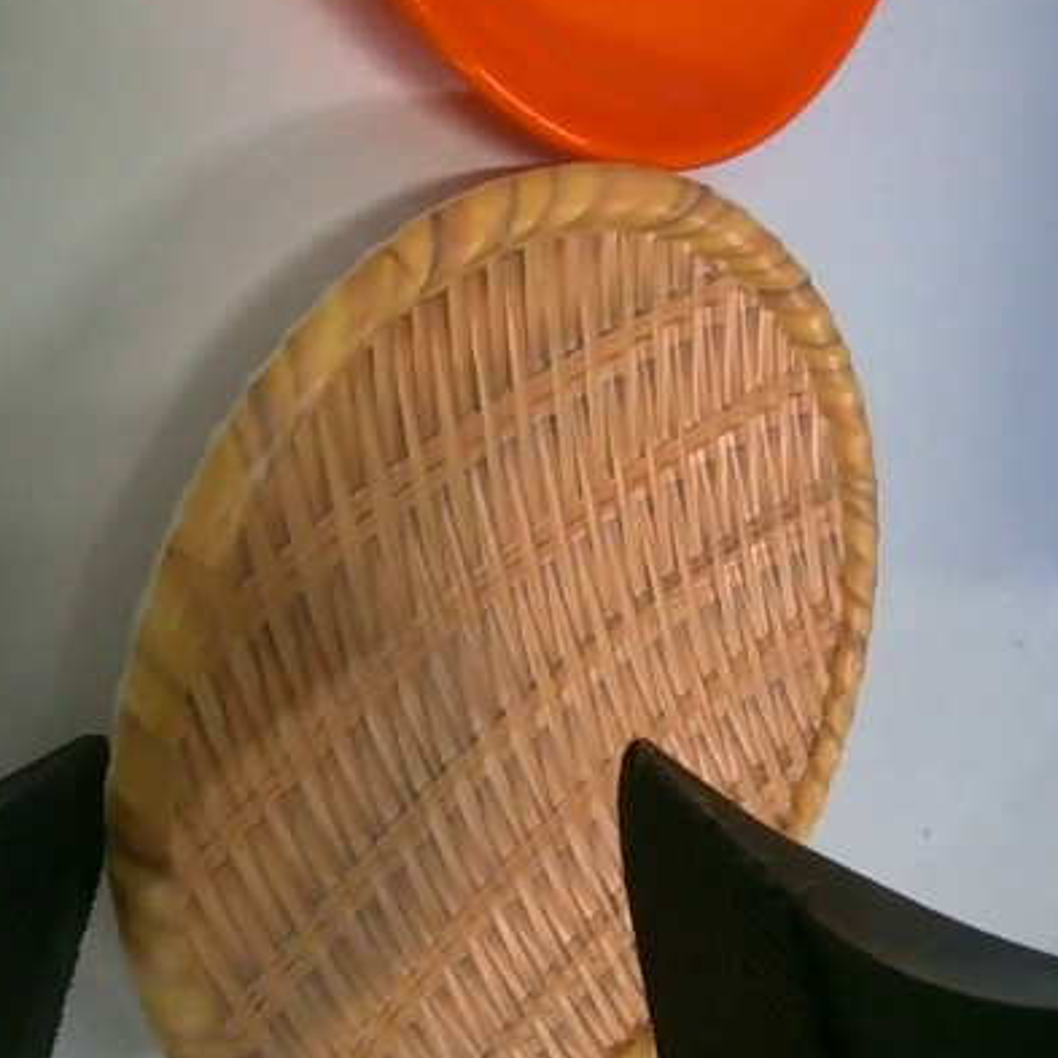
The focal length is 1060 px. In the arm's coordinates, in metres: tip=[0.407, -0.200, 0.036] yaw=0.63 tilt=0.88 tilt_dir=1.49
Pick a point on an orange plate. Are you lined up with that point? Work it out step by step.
Orange plate: pixel (677, 76)
Where the gripper would land if lowered vertically: (319, 739)
Offset right in the picture ≈ 0.074 m
Offset up in the picture ≈ 0.100 m
Picture right, in the arm's axes = (cos(yaw), sin(yaw)) = (cos(0.63), sin(0.63)) = (0.808, 0.589)
Picture up, in the arm's axes = (-sin(yaw), cos(yaw)) = (-0.589, 0.808)
Move = offset right * picture right + offset up * picture up = 0.074 * (0.808, 0.589) + 0.100 * (-0.589, 0.808) = (0.001, 0.124) m
Goal = tip + move = (0.407, -0.200) + (0.001, 0.124) = (0.408, -0.076) m
Distance to move = sqrt(0.001^2 + 0.124^2) = 0.124 m
Lined up (within 0.02 m)? 0.124 >= 0.02, so no
